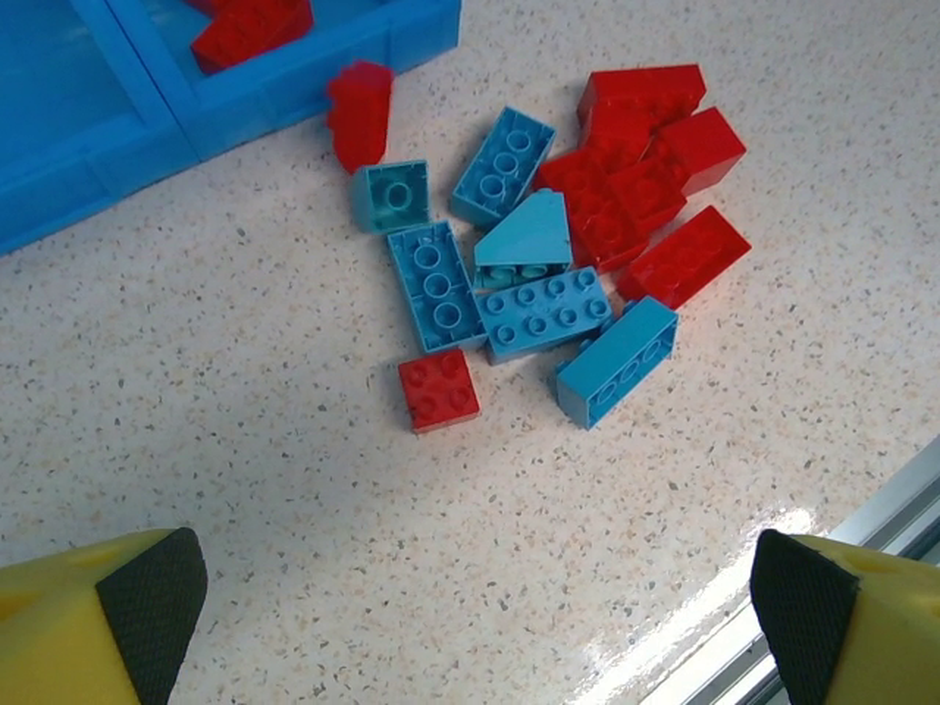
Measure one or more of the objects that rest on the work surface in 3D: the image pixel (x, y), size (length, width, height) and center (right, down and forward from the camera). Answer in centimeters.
- blue sloped toy brick: [607, 369], [6.7, 3.0, 3.4], [6.9, 0.6, 27.8] cm
- blue toy brick: [532, 243], [4.7, 4.1, 3.2], [2.4, -5.4, 29.3] cm
- blue sloped toy brick: [434, 279], [6.9, 3.2, 2.4], [-1.6, -3.0, 28.7] cm
- blue sloped toy brick: [389, 197], [3.9, 2.6, 3.1], [-4.1, -7.6, 29.5] cm
- blue toy brick: [503, 171], [7.0, 3.3, 2.4], [1.6, -9.5, 30.9] cm

